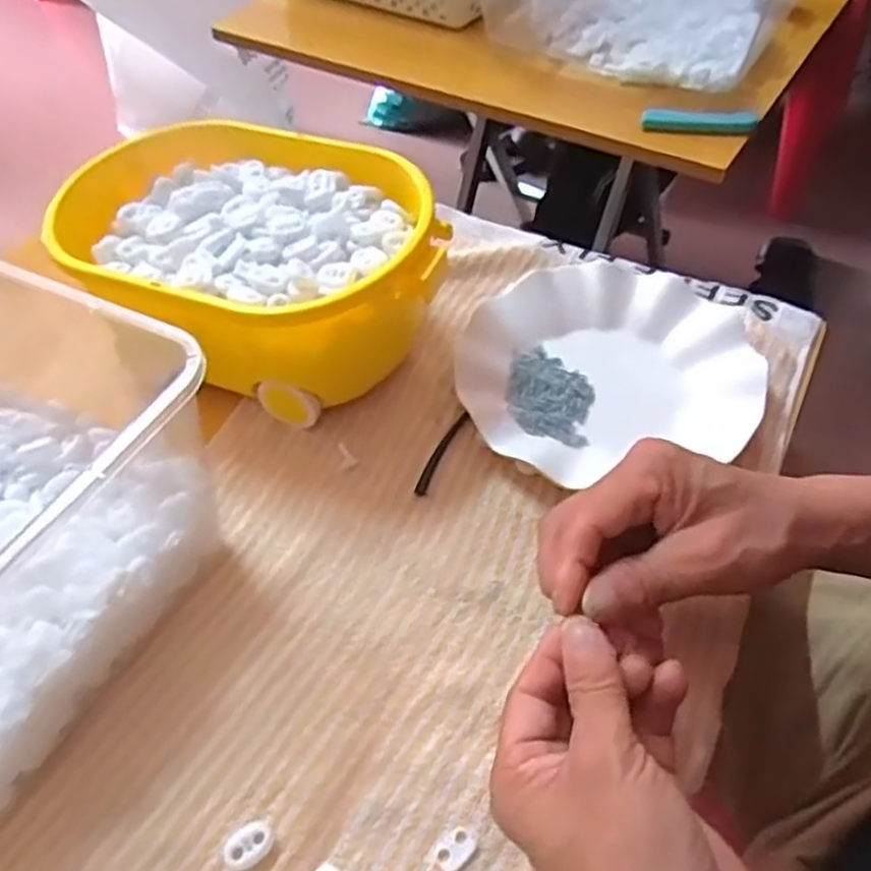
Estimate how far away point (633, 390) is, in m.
0.47
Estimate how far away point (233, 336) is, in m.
0.44
